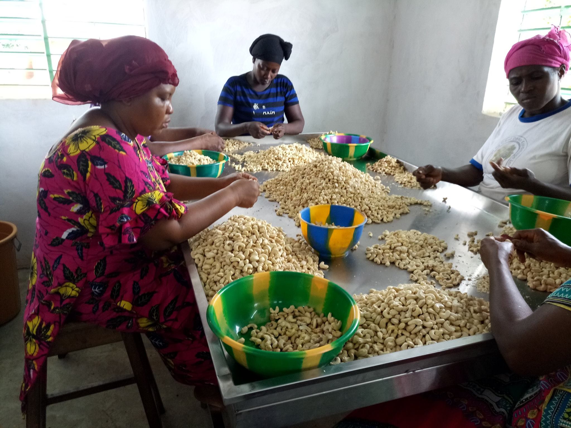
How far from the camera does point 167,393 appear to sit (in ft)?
7.20

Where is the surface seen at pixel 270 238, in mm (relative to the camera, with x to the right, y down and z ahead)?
(-50, 83, 1321)

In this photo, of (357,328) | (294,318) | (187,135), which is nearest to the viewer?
(357,328)

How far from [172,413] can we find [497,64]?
11.4 feet

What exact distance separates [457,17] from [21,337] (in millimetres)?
4290

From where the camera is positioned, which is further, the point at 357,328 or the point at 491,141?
the point at 491,141

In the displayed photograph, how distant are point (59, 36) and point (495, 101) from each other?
361 centimetres

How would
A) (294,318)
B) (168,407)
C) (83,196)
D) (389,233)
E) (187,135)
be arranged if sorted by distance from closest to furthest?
1. (294,318)
2. (83,196)
3. (389,233)
4. (168,407)
5. (187,135)

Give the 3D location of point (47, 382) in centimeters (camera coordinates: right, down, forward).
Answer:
(-137, 97, 224)

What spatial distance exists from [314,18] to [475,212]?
3061 mm

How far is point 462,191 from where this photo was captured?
1894 mm

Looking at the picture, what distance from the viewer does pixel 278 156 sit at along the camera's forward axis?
240 cm

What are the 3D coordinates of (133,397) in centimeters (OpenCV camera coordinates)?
(-84, 102, 215)

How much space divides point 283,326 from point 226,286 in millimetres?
172

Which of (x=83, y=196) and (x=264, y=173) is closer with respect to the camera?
(x=83, y=196)

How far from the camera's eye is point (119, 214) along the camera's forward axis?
3.62 ft

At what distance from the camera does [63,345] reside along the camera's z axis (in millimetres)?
1404

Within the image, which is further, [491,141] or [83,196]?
[491,141]

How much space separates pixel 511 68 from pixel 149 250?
197 cm

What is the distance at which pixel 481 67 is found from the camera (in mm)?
3291

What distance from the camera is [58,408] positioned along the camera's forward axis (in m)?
2.04

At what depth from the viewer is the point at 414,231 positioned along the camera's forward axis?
5.03 feet

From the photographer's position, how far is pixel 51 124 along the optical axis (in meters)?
3.19
